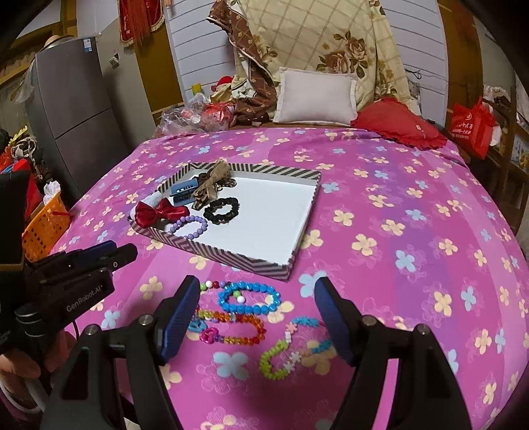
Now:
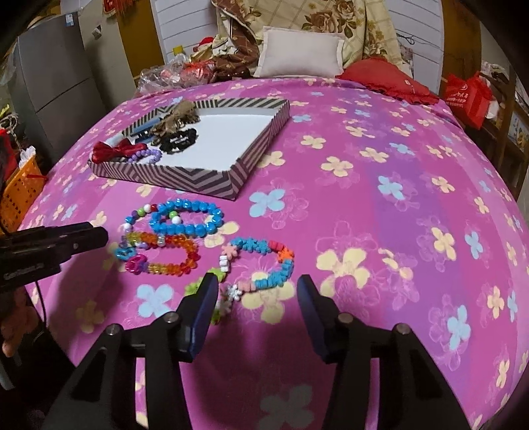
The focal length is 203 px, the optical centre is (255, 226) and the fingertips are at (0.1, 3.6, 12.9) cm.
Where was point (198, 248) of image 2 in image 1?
[263, 324]
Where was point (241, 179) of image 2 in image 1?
[292, 263]
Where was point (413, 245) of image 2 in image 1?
[418, 310]
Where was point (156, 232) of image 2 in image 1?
[227, 312]
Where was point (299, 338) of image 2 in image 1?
[339, 382]
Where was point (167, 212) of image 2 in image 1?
[231, 292]
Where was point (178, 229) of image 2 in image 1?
[247, 309]
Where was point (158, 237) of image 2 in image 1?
[230, 316]
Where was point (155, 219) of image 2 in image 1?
[223, 298]
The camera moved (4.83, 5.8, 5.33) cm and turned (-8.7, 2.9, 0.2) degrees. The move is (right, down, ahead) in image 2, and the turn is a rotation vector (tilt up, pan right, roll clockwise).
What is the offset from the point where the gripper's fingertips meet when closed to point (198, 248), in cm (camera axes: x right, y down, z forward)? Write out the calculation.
Same point in image 1: (263, 324)
Lens distortion: small
With the camera's turn undone = (263, 324) rotated by (8.7, -2.9, -0.2) degrees = (253, 288)
Disparity in x = 253 - 198 = 55 px
Pixels from centre = 253 - 255 = -2 px
Depth = (focal length × move right - pixels from centre × move ahead) / disparity = (203 × 4.83 - (-2) × 5.33) / 55 = (980.49 - (-10.66)) / 55 = 991.15 / 55 = 18.0 cm
Right of the camera ≈ -5.2 cm
Down from the camera ≈ 2.1 cm
From the fingertips = (right, down, depth) - fingertips = (-5.2, 2.1, 18.0) - (0.1, 3.6, 12.9) = (-5.3, -1.5, 5.1) cm
If I closed now, would that point be between the fingertips? no
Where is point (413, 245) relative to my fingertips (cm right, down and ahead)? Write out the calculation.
Same point in image 1: (418, 310)
Lens distortion: too large to triangulate
Depth by eye ≈ 14.4 cm
Right of the camera ≈ 14.5 cm
Down from the camera ≈ 1.8 cm
From the fingertips = (right, down, depth) - fingertips = (14.5, 1.8, 14.4) - (0.1, 3.6, 12.9) = (14.4, -1.8, 1.5) cm
If I closed now, would that point be between the fingertips? no
